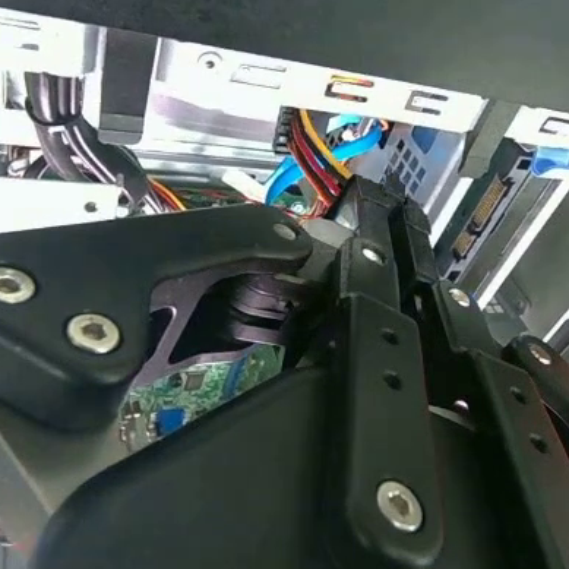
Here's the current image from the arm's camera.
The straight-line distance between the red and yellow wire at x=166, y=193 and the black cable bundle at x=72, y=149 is 0.101 m.
